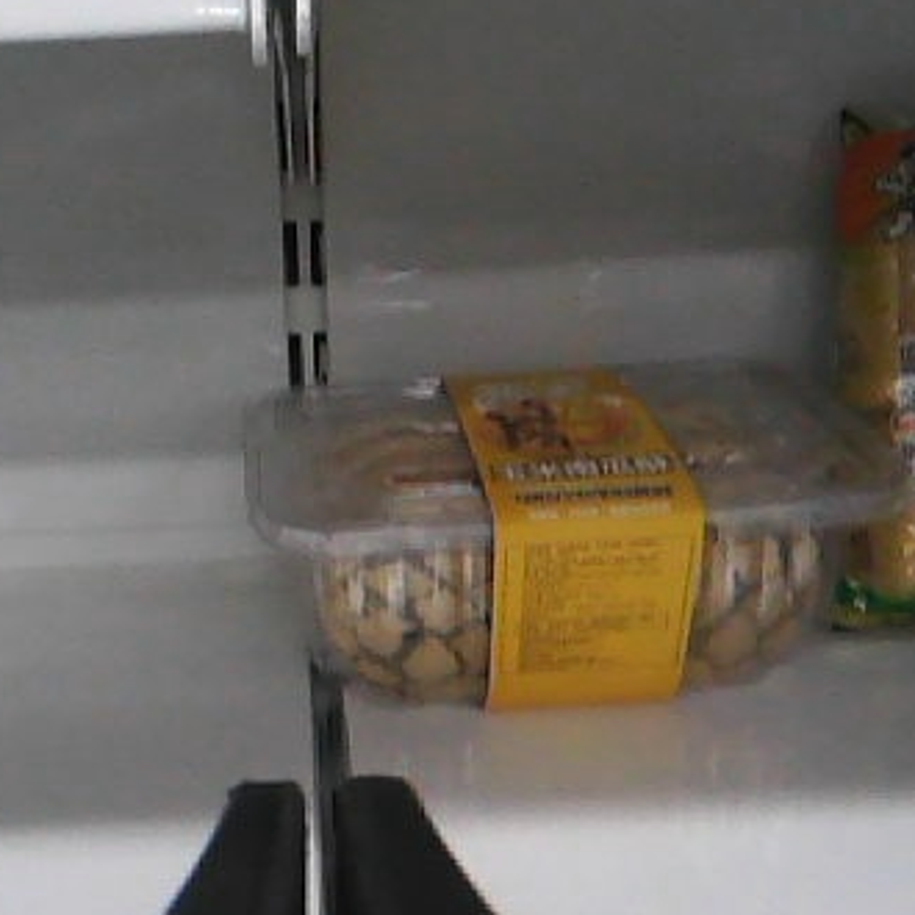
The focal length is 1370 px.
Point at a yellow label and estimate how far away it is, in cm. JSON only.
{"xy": [600, 522], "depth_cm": 47.6}
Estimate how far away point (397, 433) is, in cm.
55.9
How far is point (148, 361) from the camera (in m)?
0.621
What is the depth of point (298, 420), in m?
0.589
